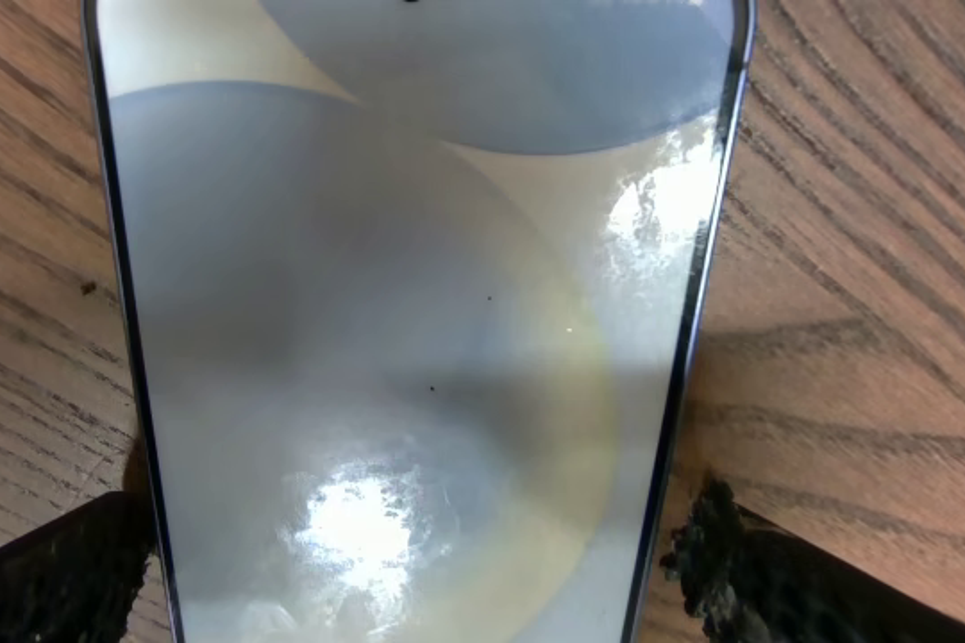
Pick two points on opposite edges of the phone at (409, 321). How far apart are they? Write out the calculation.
Real span ≈ 8.3 cm
Edge pixels: (125, 321), (696, 321)
Span in pixels = 696 - 125 = 571 px
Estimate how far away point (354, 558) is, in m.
0.10
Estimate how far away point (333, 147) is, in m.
0.07
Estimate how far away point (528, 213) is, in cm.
7.7
